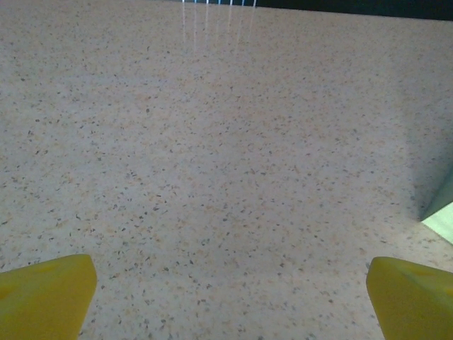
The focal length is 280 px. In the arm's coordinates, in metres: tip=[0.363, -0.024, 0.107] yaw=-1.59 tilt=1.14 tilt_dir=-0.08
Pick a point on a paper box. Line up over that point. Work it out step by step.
Paper box: pixel (442, 213)
Where the gripper would land: (212, 322)
Offset right in the picture ~ 0.171 m
Offset up in the picture ~ 0.072 m
Picture right, in the arm's axes = (cos(yaw), sin(yaw)) = (cos(-1.59), sin(-1.59)) = (-0.019, -1.000)
Picture up, in the arm's axes = (-sin(yaw), cos(yaw)) = (1.000, -0.019)
Move = offset right * picture right + offset up * picture up = 0.171 * (-0.019, -1.000) + 0.072 * (1.000, -0.019) = (0.069, -0.172) m
New position = tip + move = (0.363, -0.024) + (0.069, -0.172) = (0.432, -0.196) m
Distance to move = sqrt(0.069**2 + (-0.172)**2) = 0.185 m
Lined up before moving (within 0.02 m)? 0.185 >= 0.02, so no
